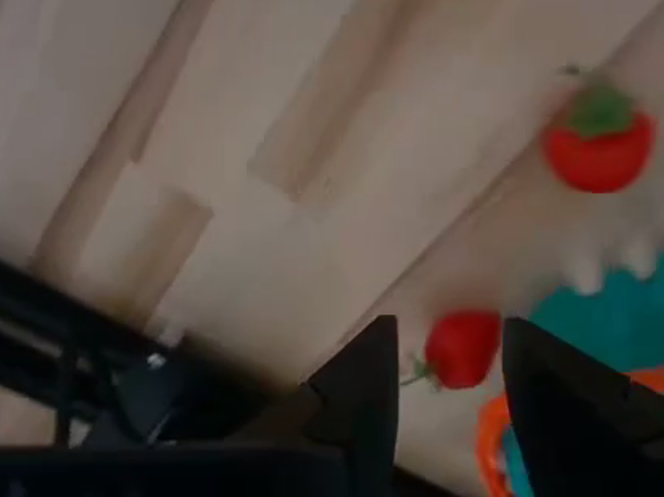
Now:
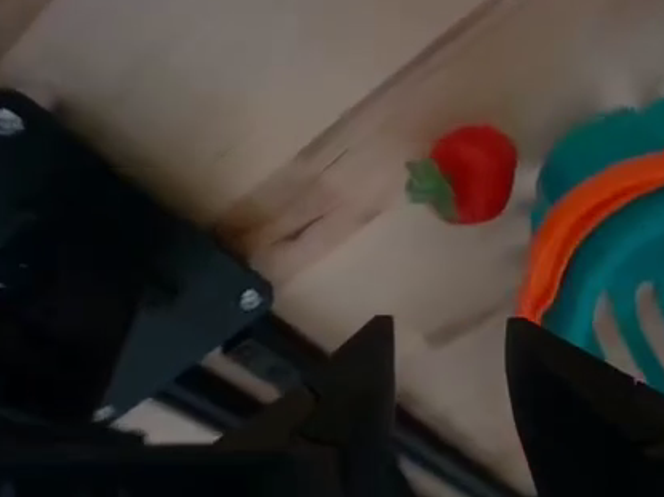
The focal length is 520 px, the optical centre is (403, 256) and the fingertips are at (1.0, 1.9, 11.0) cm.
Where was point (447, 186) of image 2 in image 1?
[437, 365]
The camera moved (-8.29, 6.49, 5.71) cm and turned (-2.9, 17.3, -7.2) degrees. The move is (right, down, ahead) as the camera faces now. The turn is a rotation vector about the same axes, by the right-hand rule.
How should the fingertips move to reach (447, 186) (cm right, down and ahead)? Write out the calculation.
In image 1: (437, 365)
Lens distortion: small
With the camera's turn undone = (437, 365) rotated by (2.9, -17.3, 7.2) degrees = (266, 334)
Disparity in x = 266 - 447 = -181 px
Pixels from centre = 266 - 403 = -137 px
Depth = (focal length * move right - pixels from centre * move ahead) / disparity = (520 * (-8.29) - (-137) * 5.71) / (-181) = (-4310.8 - (-782.27)) / (-181) = -3528.53 / (-181) = 19.5 cm
Right of the camera = (x - centre x) * depth / focal length = (447 - 403) * 19.5 / 520 = 1.6 cm
Down from the camera = (y - centre y) * depth / focal length = (186 - 256) * 19.5 / 520 = -2.6 cm
From the fingertips = (right, down, depth) - fingertips = (1.6, -2.6, 19.5) - (1.0, 1.9, 11.0) = (0.6, -4.5, 8.5) cm
Would closing now pinch that exact spot? no
